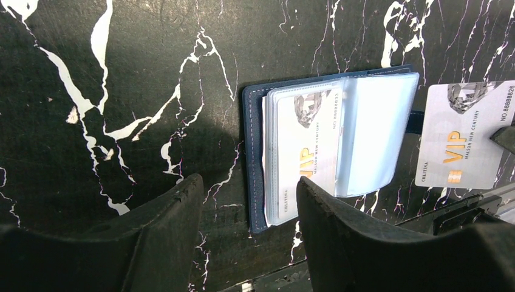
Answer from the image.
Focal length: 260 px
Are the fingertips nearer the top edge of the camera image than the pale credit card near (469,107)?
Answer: no
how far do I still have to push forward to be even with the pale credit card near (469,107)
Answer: roughly 0.059 metres
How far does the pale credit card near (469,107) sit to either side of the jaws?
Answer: 0.157 metres to the right
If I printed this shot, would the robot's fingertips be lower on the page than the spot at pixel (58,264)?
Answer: no
